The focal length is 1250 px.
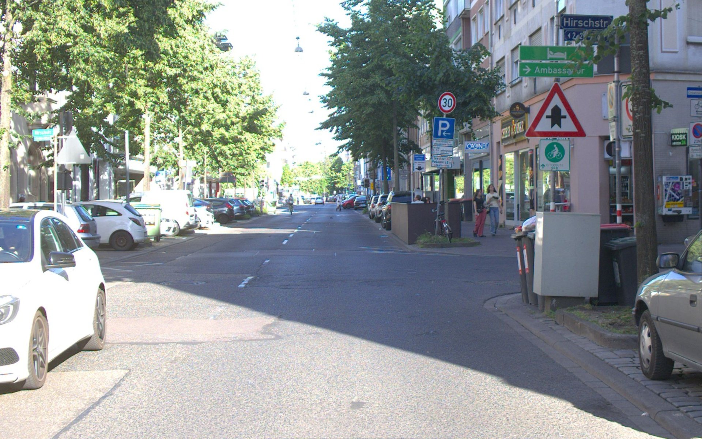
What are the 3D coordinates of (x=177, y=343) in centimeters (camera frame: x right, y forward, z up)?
(-178, 1308, -133)

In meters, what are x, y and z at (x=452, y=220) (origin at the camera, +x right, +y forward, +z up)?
(2.88, 34.71, -0.16)

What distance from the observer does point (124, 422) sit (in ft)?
27.8

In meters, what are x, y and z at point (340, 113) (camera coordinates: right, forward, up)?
(-0.44, 65.16, 5.23)

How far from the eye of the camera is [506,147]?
50.8 meters

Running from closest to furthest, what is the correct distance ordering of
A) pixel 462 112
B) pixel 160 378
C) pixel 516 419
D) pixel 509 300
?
1. pixel 516 419
2. pixel 160 378
3. pixel 509 300
4. pixel 462 112

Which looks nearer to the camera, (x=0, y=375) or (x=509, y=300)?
(x=0, y=375)

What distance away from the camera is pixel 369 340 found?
13348 millimetres

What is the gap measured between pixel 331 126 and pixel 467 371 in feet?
214

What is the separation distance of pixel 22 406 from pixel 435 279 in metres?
14.0

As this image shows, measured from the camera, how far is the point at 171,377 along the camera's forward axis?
10.6m

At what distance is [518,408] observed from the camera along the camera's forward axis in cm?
923

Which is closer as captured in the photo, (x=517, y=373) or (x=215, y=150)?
(x=517, y=373)

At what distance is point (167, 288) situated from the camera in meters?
19.9

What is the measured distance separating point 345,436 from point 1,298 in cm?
313

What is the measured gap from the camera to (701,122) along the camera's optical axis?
3150 centimetres

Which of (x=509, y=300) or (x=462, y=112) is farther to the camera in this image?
(x=462, y=112)

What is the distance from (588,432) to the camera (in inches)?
330

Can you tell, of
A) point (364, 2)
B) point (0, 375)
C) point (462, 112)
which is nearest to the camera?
point (0, 375)

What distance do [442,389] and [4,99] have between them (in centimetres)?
1842

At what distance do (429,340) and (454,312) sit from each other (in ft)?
9.30

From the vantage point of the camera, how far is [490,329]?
1459 cm

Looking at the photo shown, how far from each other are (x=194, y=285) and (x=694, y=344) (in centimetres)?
1284
